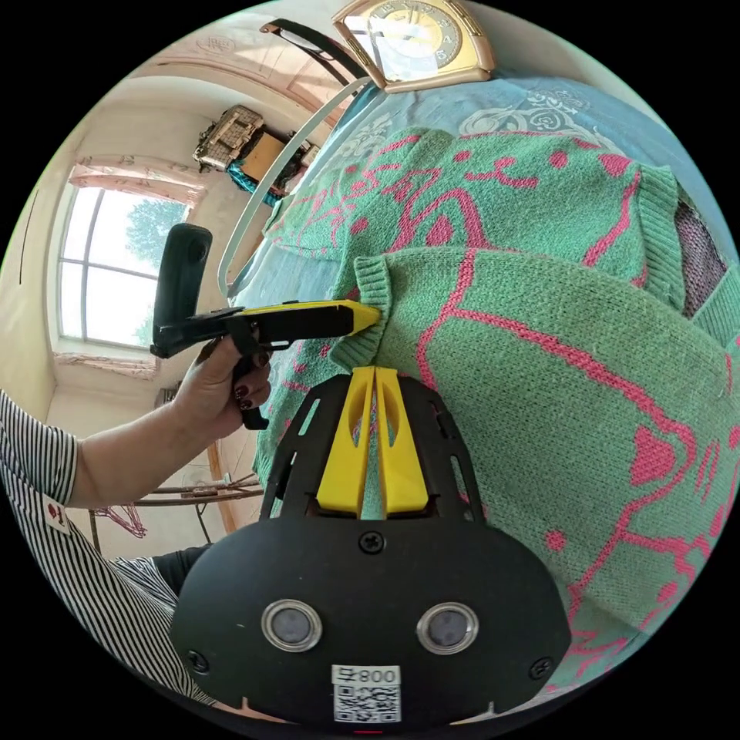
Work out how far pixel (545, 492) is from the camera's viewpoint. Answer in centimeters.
10 centimeters
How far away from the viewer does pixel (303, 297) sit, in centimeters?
34 centimeters
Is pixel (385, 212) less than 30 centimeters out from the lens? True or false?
true
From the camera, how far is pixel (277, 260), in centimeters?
44 centimeters
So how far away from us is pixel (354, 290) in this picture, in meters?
0.21 meters
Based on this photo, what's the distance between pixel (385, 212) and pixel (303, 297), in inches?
8 inches
